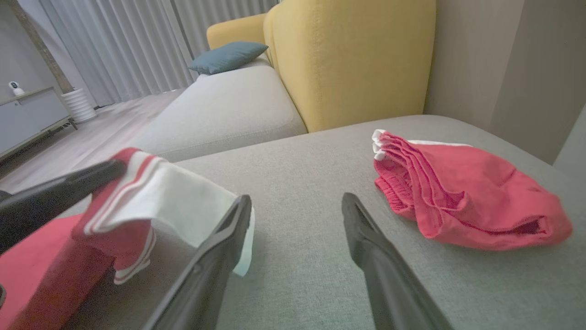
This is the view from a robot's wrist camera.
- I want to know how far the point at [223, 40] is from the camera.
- 248.5 cm
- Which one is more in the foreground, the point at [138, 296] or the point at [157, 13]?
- The point at [138, 296]
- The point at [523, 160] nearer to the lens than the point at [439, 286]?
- No
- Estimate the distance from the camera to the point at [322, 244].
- 23.1 cm
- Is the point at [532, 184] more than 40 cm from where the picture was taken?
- No
